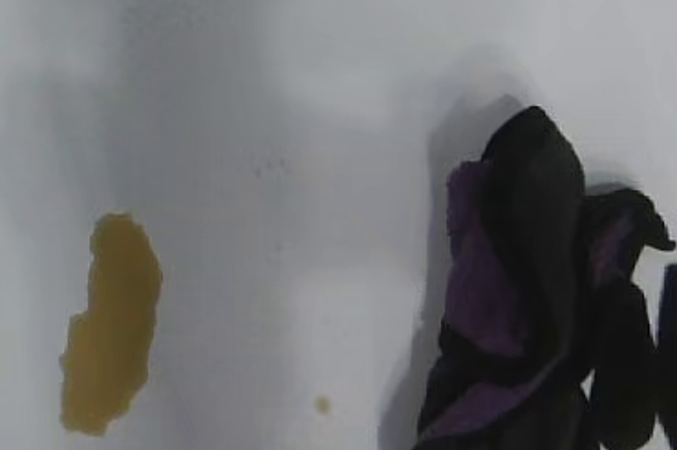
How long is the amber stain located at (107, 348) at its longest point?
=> approx. 7.7 cm
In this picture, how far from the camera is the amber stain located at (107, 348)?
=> approx. 32.9 cm
